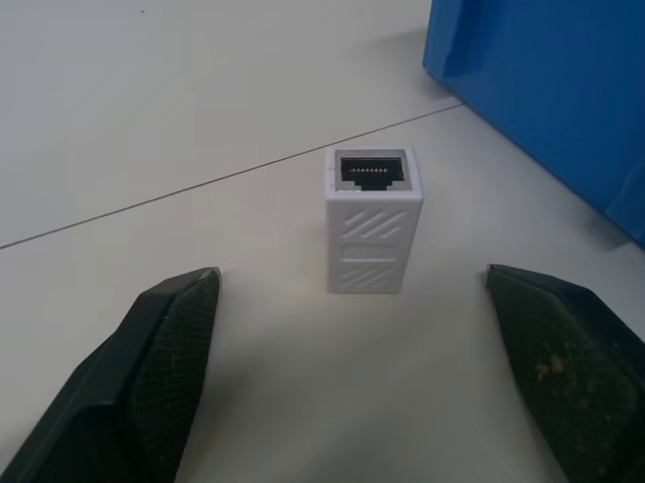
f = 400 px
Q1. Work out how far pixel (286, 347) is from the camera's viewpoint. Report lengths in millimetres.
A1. Somewhere near 98 millimetres.

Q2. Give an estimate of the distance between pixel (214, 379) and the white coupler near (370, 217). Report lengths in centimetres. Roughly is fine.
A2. Estimated: 5 centimetres.

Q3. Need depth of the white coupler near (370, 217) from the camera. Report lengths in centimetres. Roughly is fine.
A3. 9 centimetres.

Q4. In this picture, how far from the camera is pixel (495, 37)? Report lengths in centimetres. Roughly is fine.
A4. I'd say 13 centimetres.

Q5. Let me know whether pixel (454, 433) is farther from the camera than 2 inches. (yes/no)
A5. Yes.

